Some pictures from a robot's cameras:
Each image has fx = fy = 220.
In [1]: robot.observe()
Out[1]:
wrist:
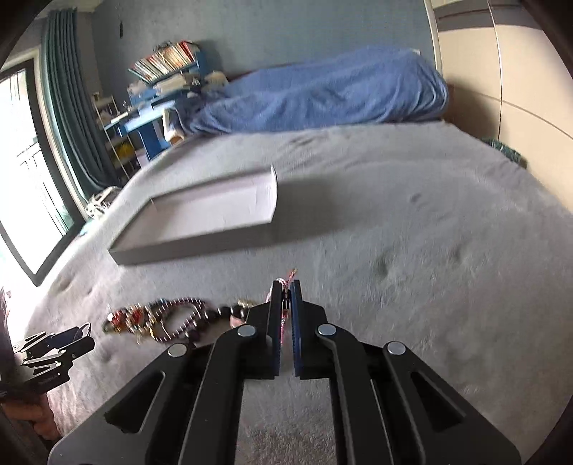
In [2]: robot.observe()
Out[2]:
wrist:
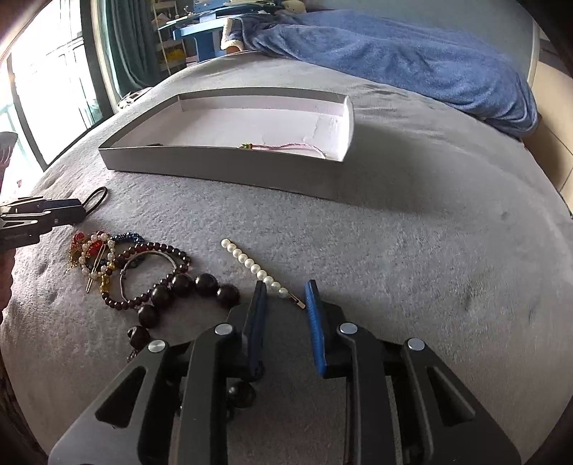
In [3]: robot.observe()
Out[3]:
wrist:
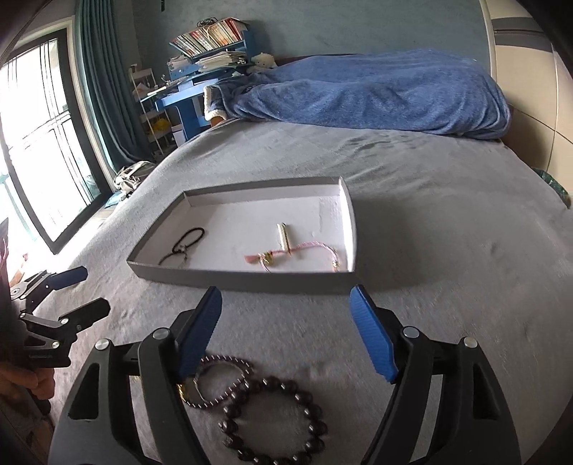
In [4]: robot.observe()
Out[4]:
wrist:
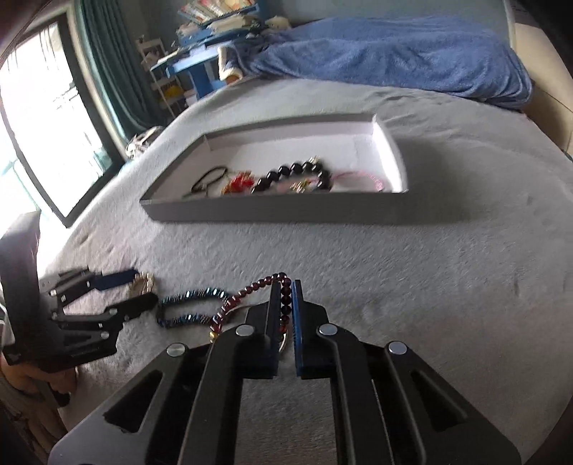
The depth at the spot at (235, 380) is 6 cm.
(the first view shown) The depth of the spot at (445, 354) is 13 cm.
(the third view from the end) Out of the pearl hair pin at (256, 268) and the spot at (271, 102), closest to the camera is the pearl hair pin at (256, 268).
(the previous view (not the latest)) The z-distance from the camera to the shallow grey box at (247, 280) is 22 cm.
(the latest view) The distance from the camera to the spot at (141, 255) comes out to 22 cm.
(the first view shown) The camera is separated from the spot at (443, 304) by 17 cm.
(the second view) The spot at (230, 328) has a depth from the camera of 7 cm.
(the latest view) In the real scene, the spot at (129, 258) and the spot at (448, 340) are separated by 33 cm, point to point.
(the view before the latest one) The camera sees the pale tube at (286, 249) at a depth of 27 cm.
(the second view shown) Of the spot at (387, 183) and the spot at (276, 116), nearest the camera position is the spot at (387, 183).
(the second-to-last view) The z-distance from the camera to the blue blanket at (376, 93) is 68 cm.
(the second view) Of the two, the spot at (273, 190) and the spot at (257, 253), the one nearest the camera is the spot at (257, 253).
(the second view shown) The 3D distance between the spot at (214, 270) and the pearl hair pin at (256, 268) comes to 3 cm.
